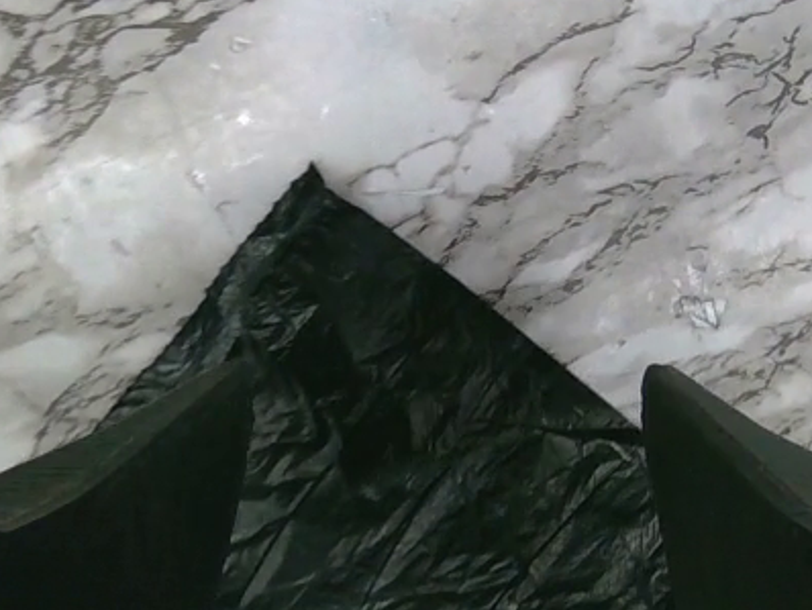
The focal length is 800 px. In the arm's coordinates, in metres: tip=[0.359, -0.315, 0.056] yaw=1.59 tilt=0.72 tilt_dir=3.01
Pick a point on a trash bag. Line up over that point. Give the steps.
Trash bag: at (445, 588)
Going straight down, the gripper lands at: (433, 340)
Error right in the picture ≈ 0.003 m
Error up in the picture ≈ -0.063 m
Picture right, in the arm's axes = (cos(yaw), sin(yaw)) = (cos(1.59), sin(1.59)) = (-0.019, 1.000)
Picture up, in the arm's axes = (-sin(yaw), cos(yaw)) = (-1.000, -0.019)
Move = error right · picture right + error up · picture up = 0.003 · (-0.019, 1.000) + (-0.063) · (-1.000, -0.019) = (0.063, 0.004) m
Goal = tip + move = (0.359, -0.315) + (0.063, 0.004) = (0.422, -0.311) m
Length of the move = √(0.063² + 0.004²) = 0.063 m
Lined up to begin with (within 0.02 m)? 0.063 ≥ 0.02, so no
